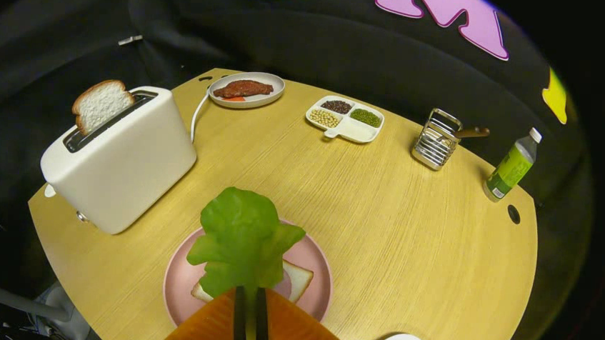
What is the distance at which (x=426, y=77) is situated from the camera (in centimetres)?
51.6

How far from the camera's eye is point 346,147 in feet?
1.508

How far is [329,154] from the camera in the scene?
439 millimetres

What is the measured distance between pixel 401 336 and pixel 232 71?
0.913 metres

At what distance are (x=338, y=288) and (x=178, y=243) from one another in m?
0.232

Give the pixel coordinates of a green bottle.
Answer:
[513,166]

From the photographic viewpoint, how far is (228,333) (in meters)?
0.076

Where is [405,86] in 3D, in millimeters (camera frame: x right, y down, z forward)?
(294, -269, 570)

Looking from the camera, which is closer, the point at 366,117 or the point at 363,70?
the point at 366,117

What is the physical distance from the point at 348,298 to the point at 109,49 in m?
1.106

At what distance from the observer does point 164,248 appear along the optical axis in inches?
10.67

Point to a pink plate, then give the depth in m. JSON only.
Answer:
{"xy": [318, 278], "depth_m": 0.249}

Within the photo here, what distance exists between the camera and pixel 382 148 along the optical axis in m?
0.467

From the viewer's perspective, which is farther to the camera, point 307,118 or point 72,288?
point 307,118

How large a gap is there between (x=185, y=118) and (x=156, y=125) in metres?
0.271

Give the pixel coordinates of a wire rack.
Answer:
[435, 140]

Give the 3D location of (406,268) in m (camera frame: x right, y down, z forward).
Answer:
(0.158, 0.151, 0.285)

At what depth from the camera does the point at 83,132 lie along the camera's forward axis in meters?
0.204

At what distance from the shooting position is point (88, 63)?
491mm

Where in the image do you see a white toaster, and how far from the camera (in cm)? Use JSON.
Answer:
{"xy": [120, 163], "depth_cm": 23.0}

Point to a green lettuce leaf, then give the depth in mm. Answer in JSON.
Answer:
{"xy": [243, 237], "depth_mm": 150}

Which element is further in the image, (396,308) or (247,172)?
(247,172)

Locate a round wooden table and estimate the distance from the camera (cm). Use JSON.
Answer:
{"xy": [398, 233], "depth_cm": 32.6}
